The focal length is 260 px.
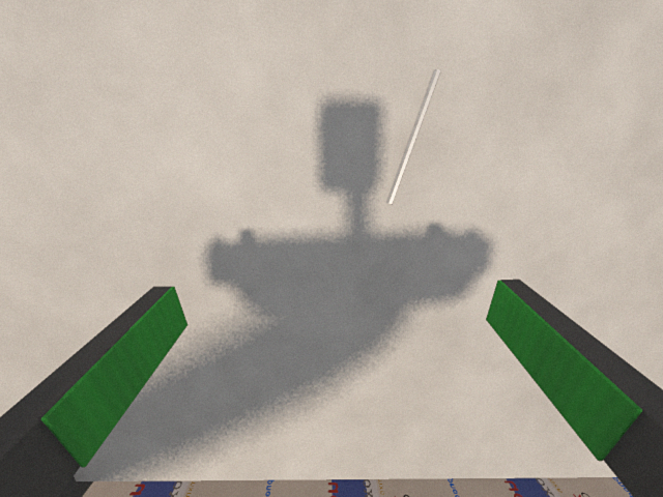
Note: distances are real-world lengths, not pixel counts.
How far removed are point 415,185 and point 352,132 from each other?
0.153ft

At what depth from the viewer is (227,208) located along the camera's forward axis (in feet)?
0.477

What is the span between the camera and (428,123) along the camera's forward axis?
0.140m

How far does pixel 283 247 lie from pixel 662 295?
255 millimetres

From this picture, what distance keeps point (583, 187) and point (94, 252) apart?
28.9 centimetres

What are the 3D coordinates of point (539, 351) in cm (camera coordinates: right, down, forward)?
(5.1, 2.5, 6.3)

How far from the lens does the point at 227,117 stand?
0.134 m

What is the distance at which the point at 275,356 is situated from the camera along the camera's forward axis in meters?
0.169

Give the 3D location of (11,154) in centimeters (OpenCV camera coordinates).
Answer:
(-16.7, -4.9, 13.3)

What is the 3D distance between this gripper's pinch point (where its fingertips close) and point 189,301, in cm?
11.7

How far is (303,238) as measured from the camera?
5.96 inches

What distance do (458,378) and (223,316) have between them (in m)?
0.166

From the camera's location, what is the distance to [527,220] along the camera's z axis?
0.510 ft

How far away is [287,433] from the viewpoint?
18.5cm

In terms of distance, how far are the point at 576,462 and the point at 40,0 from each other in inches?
17.62

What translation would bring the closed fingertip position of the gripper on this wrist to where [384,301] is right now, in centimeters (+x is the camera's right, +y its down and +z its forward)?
(3.3, 1.6, 8.1)

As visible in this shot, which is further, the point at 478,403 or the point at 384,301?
the point at 478,403

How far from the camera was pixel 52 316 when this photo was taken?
15.5 cm

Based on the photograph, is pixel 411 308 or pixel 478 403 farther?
pixel 478 403

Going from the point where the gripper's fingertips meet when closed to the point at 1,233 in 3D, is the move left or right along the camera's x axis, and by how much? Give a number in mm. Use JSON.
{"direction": "left", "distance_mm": 185}

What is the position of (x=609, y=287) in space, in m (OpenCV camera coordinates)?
(0.184, 0.026, 0.169)

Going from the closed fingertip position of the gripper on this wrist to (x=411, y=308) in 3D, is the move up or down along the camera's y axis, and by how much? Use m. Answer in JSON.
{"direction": "down", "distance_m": 0.021}

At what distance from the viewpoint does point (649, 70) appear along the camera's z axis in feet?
0.455

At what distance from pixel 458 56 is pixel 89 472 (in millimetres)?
359

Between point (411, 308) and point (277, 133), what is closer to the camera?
point (277, 133)
